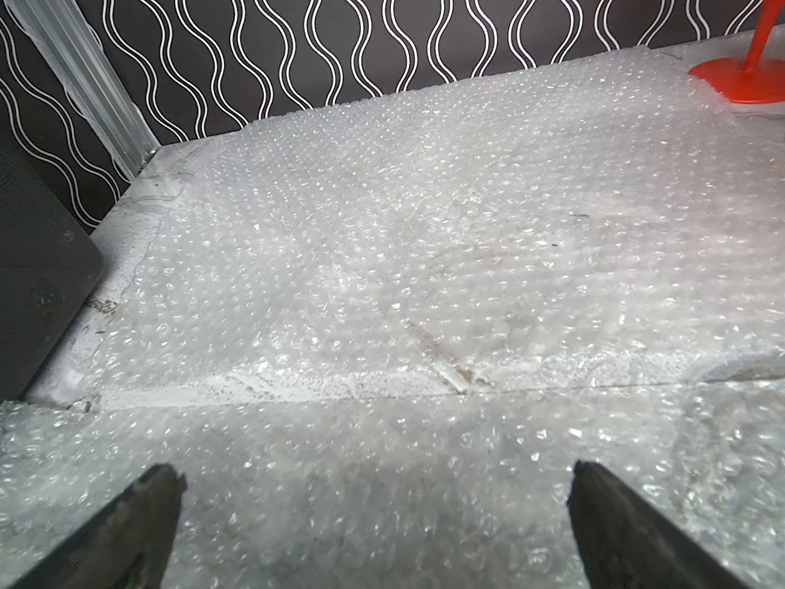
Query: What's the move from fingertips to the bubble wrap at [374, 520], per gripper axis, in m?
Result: Shift 0.003 meters to the left, 0.063 meters down and 0.034 meters forward.
